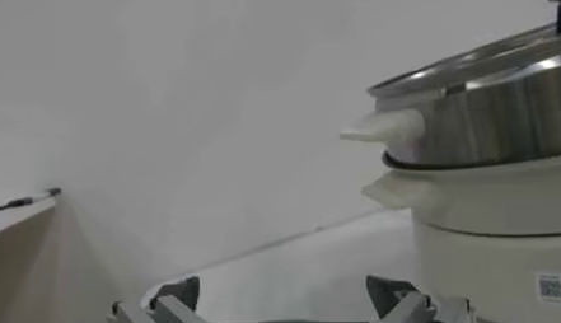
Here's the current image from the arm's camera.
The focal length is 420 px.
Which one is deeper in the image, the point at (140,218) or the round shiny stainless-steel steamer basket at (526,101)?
The point at (140,218).
